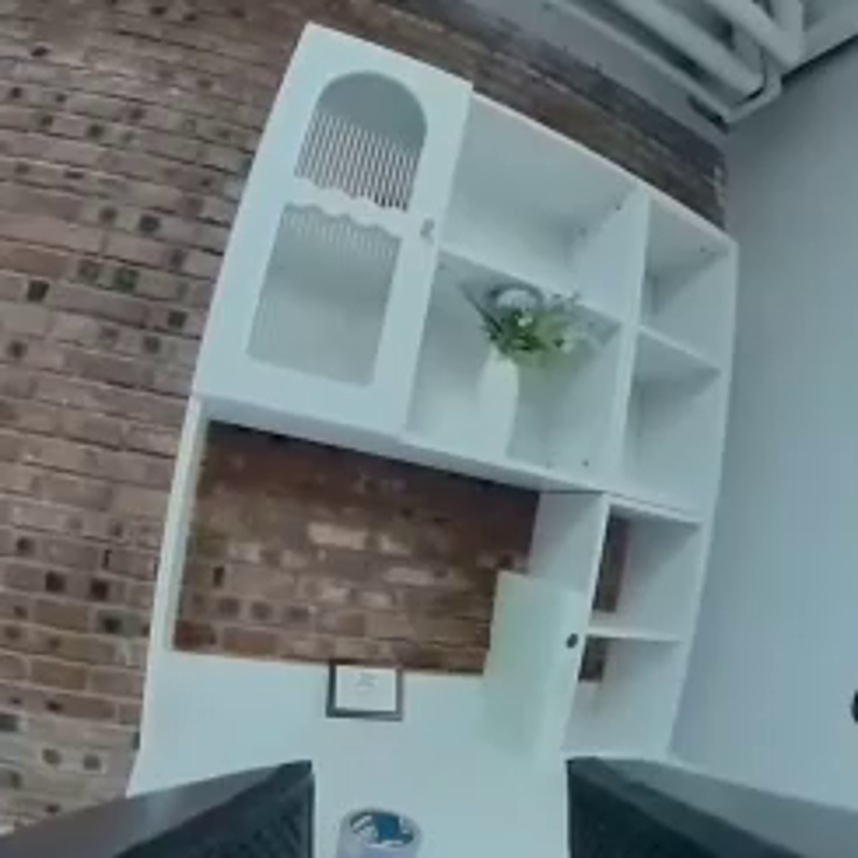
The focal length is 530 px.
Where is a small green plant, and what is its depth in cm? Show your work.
Pixel: (537, 327)
Opposite edges: (489, 335), (572, 308)
Size in the image = sqrt((572 - 489)**2 + (335 - 308)**2) = 87 px
True size ~ 15.4 cm
Distance = focal length * true size / size in the image = 530 * 15.4 / 87 = 93.8 cm
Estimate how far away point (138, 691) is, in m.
0.965
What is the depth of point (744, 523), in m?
1.368
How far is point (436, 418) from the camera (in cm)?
107.5
